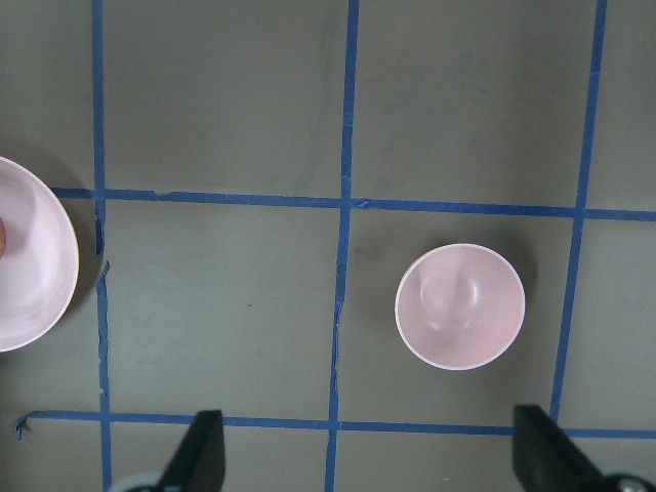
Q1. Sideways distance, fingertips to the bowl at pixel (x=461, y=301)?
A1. Estimate: 122mm right.

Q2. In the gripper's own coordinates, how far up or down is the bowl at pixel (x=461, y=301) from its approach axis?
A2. You'd move 34mm down.

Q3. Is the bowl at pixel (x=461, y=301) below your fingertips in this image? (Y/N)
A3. N.

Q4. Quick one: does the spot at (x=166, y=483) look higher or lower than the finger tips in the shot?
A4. In the shot, the spot at (x=166, y=483) appears lower than the finger tips.

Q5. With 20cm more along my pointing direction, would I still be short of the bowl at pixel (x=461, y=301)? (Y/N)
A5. Y.

